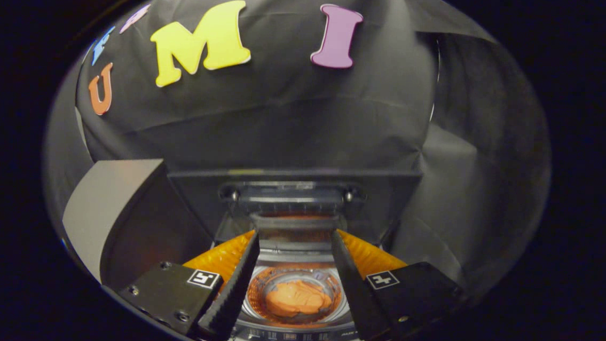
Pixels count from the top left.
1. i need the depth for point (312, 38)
The camera is 324 millimeters from point (312, 38).
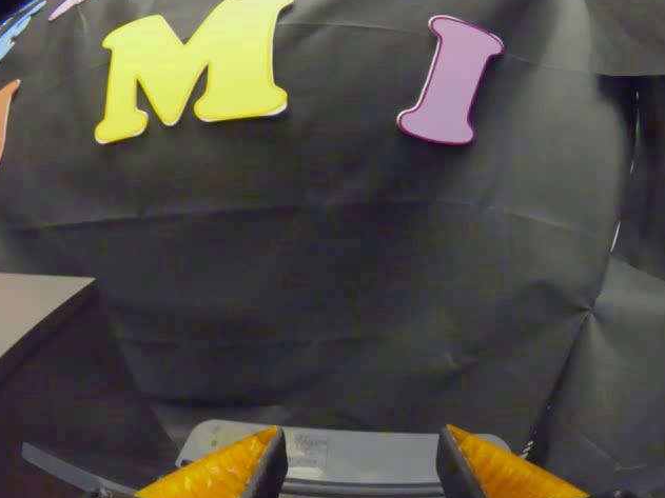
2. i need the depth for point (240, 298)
The camera is 596 millimeters from point (240, 298).
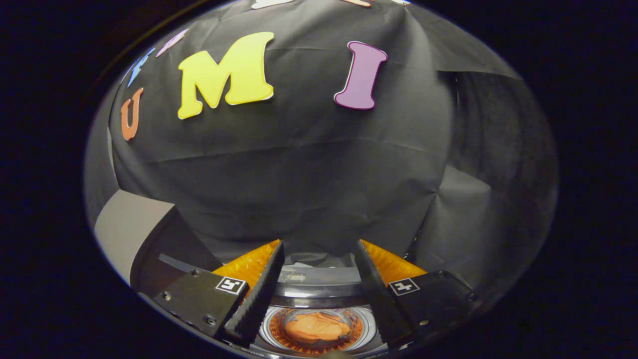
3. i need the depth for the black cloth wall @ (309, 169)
The camera is 493 millimeters from the black cloth wall @ (309, 169).
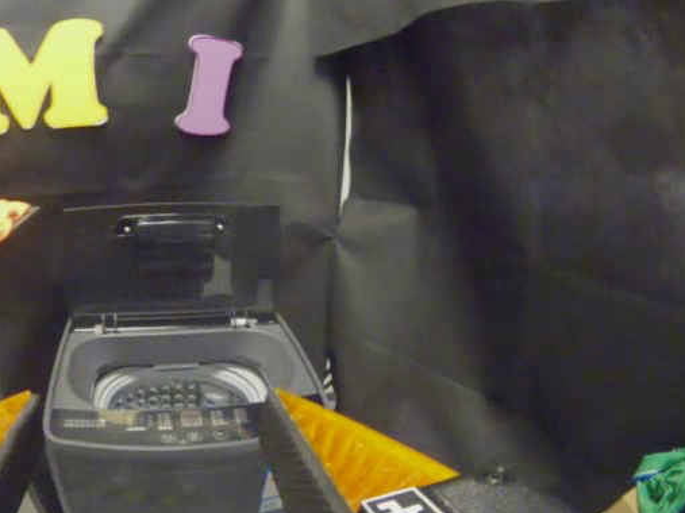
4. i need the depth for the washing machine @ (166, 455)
The camera is 395 millimeters from the washing machine @ (166, 455).
